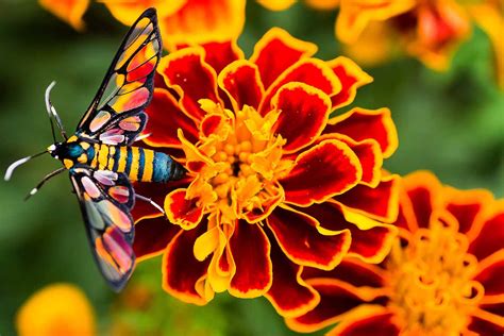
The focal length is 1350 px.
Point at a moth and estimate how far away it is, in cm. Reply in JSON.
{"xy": [113, 151], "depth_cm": 19.0}
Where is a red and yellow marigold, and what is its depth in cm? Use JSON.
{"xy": [264, 171], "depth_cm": 19.9}
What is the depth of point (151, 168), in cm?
19.2
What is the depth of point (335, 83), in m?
0.20
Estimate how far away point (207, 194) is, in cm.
19.7
